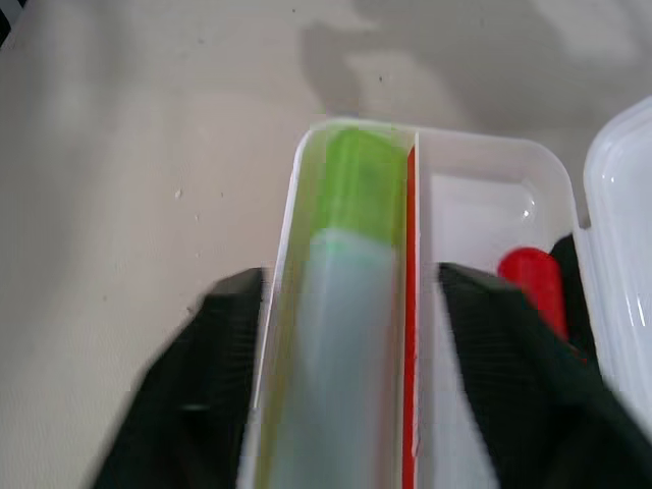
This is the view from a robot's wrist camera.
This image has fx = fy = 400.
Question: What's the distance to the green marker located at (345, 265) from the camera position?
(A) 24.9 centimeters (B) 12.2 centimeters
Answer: B

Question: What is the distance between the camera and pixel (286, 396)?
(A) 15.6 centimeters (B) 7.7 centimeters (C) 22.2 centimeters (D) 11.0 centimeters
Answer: D

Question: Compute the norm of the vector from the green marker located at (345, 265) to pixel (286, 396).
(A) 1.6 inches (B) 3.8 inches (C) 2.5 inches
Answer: A

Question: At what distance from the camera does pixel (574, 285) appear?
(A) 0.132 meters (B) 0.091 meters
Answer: A

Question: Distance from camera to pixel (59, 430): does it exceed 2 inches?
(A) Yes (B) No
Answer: A

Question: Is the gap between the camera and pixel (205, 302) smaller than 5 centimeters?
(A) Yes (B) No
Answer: B

